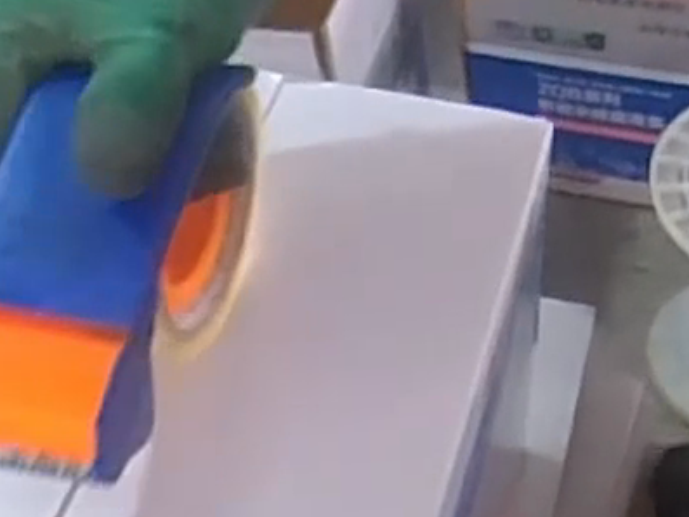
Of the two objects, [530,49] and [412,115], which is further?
[530,49]

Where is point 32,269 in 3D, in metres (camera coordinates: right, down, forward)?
(-0.086, 0.003, 0.334)

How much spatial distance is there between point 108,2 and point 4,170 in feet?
0.192

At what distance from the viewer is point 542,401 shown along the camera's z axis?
701mm

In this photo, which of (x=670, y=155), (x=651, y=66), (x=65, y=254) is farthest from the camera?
(x=651, y=66)

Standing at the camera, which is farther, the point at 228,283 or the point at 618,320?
the point at 618,320

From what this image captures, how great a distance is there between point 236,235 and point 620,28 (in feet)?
1.921

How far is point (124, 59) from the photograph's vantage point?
0.344m

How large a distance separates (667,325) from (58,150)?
717mm

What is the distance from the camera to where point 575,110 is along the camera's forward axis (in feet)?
3.282

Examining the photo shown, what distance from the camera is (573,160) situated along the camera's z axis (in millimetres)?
1058

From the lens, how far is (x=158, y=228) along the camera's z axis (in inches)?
13.17

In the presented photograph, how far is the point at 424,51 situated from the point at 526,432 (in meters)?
0.533

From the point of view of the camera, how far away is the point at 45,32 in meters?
0.366

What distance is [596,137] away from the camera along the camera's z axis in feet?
3.359

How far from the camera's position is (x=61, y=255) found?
1.101ft

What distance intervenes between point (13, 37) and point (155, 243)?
8.7 centimetres

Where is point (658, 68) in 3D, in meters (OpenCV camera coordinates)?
(0.255, -0.155, 0.941)

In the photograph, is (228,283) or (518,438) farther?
(518,438)

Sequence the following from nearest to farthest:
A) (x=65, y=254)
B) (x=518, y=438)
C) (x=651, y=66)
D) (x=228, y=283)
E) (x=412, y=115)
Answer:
(x=65, y=254)
(x=228, y=283)
(x=412, y=115)
(x=518, y=438)
(x=651, y=66)

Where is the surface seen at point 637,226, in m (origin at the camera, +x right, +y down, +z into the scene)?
(0.267, -0.030, 1.055)

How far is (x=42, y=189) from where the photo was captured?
1.140ft

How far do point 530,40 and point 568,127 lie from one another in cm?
9.3
